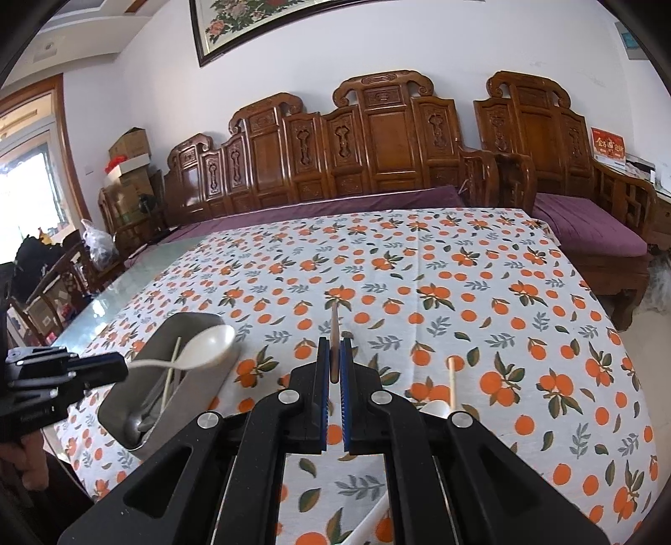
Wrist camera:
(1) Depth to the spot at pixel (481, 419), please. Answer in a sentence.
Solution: The camera is separated from the spot at pixel (481, 419) by 0.181 m.
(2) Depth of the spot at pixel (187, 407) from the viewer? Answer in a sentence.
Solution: Along the camera's viewing axis, the spot at pixel (187, 407) is 0.217 m out.
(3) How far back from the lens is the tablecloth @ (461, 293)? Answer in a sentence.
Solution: The distance between the lens and the tablecloth @ (461, 293) is 0.329 m.
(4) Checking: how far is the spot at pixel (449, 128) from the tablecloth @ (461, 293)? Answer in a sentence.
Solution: The Euclidean distance from the spot at pixel (449, 128) to the tablecloth @ (461, 293) measures 1.090 m.
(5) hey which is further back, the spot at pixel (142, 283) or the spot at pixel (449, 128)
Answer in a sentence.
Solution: Between the spot at pixel (142, 283) and the spot at pixel (449, 128), the greater distance from the camera belongs to the spot at pixel (449, 128).
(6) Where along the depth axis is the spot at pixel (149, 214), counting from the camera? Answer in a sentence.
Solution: The picture puts the spot at pixel (149, 214) at a depth of 1.566 m.
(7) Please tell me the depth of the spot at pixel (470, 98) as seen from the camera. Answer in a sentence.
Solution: From the lens, the spot at pixel (470, 98) is about 0.921 m away.
